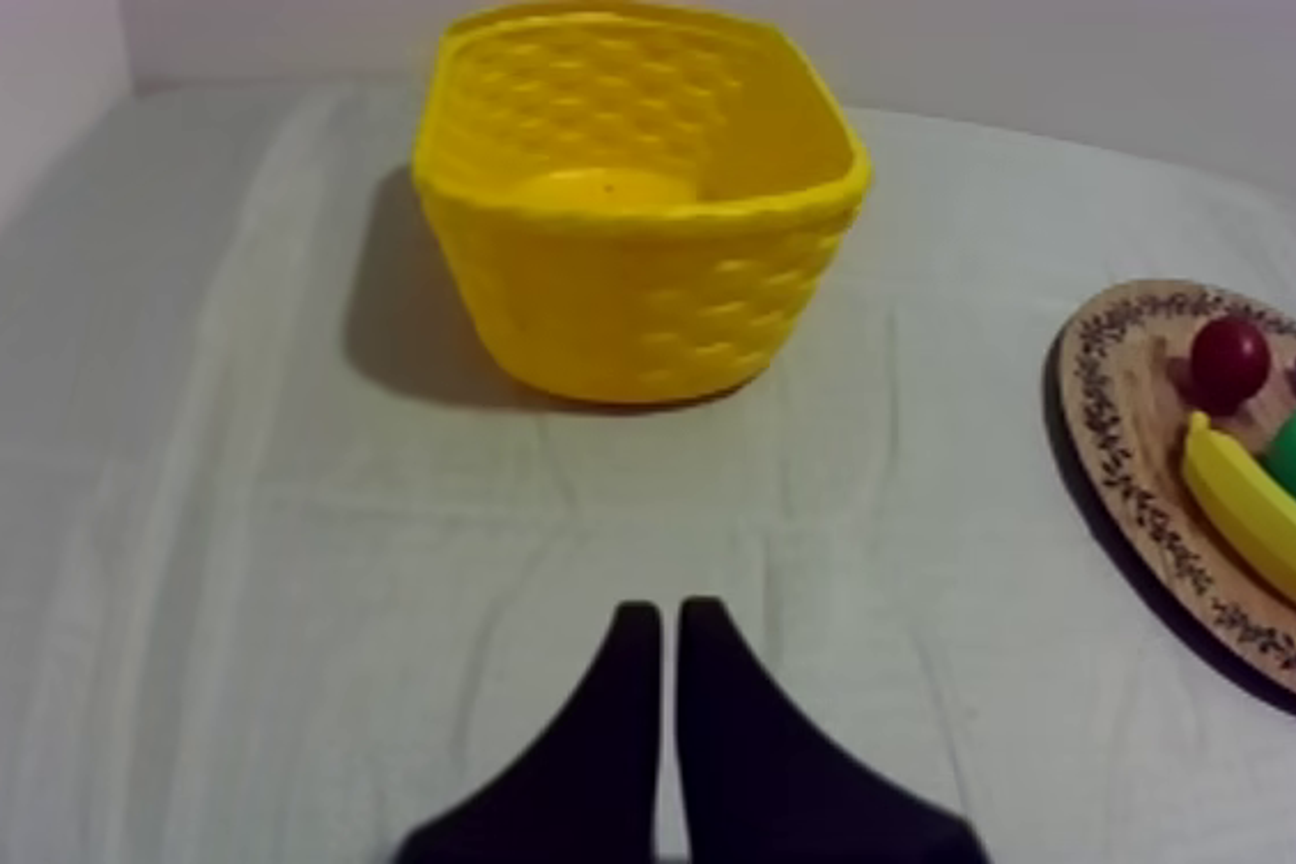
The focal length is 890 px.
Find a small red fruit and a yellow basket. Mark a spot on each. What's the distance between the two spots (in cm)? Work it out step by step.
Small red fruit: at (1230, 355), depth ≈ 42.0 cm
Yellow basket: at (639, 159), depth ≈ 53.3 cm
Difference across the image ≈ 35.4 cm
Depth difference = 53.3 − 42.0 = 11.3 cm
Total distance = √(difference across the image² + depth difference²) = √(35.4² + 11.3²) = 37.2 cm
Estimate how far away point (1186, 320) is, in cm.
49.4
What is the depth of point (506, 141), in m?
0.49
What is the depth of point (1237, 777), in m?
0.28
